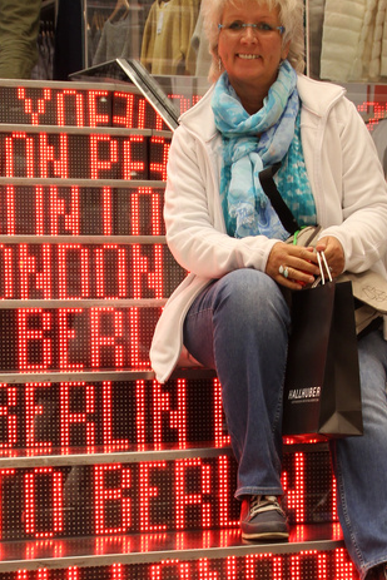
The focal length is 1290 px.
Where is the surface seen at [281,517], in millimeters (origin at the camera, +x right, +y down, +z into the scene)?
(184, 479, 2691)

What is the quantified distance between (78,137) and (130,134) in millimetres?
170

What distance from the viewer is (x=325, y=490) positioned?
3041mm

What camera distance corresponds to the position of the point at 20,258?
355cm

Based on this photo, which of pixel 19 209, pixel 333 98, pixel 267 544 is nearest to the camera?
pixel 267 544

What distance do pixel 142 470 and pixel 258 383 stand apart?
38 cm

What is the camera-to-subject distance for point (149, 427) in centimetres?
313

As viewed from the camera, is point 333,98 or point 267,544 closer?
point 267,544

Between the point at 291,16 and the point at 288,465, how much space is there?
3.71ft

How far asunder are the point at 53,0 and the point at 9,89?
3.08 meters

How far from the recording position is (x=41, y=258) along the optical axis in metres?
3.57

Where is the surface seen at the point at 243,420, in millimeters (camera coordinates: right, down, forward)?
(107, 279, 2749)

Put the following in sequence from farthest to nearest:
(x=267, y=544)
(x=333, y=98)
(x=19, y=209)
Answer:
(x=19, y=209) > (x=333, y=98) > (x=267, y=544)

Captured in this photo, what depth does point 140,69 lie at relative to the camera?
15.1 feet

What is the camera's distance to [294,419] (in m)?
2.80

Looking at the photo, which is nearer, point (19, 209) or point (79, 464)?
point (79, 464)

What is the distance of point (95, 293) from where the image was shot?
3.61m

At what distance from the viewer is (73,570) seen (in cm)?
255

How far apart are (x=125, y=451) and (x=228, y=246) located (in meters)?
0.53

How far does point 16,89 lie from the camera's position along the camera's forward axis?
428cm

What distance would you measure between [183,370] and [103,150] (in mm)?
1204

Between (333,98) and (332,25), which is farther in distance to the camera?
(332,25)

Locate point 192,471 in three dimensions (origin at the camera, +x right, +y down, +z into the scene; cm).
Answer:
(0, 42, 295)
